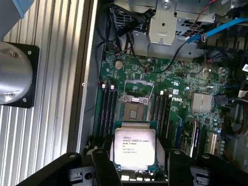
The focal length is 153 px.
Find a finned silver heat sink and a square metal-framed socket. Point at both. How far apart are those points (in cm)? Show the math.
Finned silver heat sink: pixel (202, 103), depth ≈ 35.8 cm
Square metal-framed socket: pixel (134, 107), depth ≈ 36.6 cm
Difference in the image plane ≈ 16.0 cm
Depth difference = 36.6 - 35.8 = 0.8 cm
Total distance = √(difference in the image plane² + depth difference²) = √(16.0² + 0.8²) = 16.0 cm
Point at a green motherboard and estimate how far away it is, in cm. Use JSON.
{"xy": [182, 87], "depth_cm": 36.8}
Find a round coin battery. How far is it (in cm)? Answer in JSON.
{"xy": [119, 64], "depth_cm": 36.3}
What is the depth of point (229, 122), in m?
0.341
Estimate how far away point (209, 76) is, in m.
0.366
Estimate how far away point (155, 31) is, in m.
0.282
